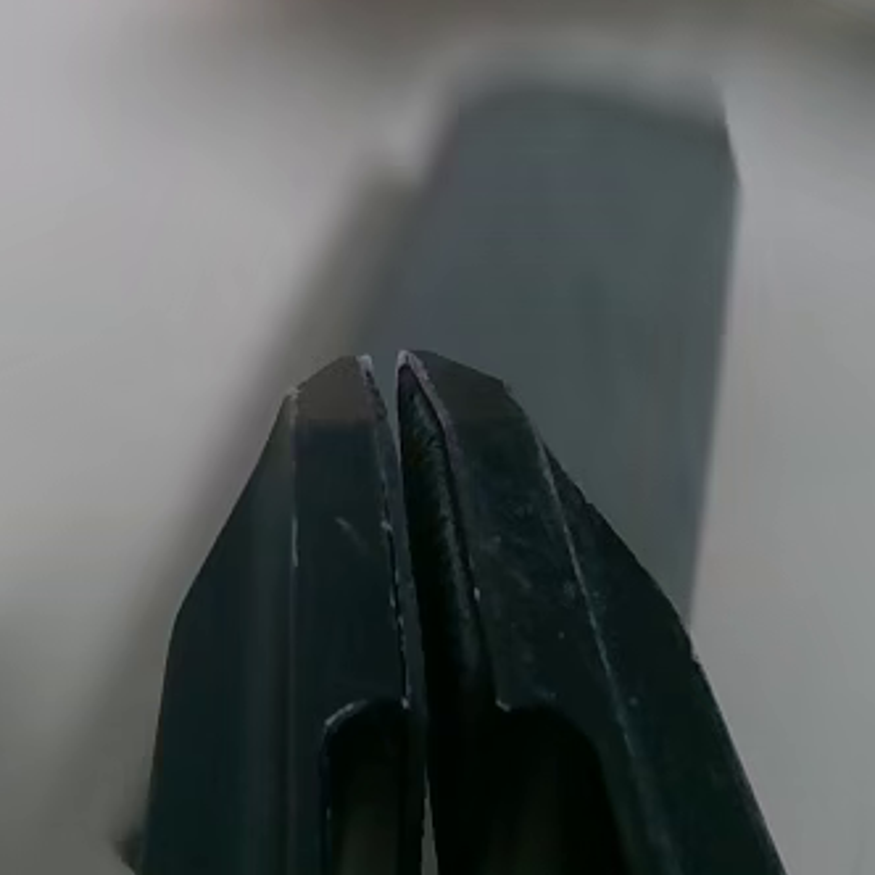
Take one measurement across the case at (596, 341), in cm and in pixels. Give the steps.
True size ≈ 6.3 cm
Opposite edges: (368, 314), (721, 357)
Size in pixels = √((721 − 368)² + (357 − 314)²) = 356 px
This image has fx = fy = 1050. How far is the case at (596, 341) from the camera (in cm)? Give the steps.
Distance from the camera = focal length × true size / size in pixels = 1050 × 6.3 / 356 = 18.6 cm
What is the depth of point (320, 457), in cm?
7.4
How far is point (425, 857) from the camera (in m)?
0.064
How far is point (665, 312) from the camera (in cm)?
18.5
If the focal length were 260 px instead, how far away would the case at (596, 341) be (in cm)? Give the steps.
Distance from the camera = focal length × true size / size in pixels = 260 × 6.3 / 356 = 4.6 cm
